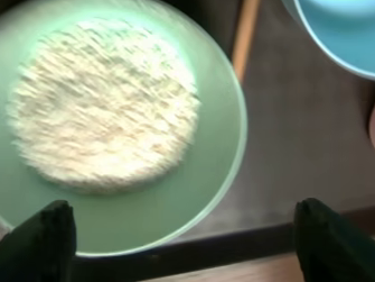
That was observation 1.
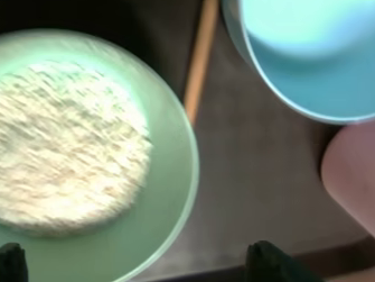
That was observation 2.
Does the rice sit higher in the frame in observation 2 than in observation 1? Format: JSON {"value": "no"}
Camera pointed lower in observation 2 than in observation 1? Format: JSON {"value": "no"}
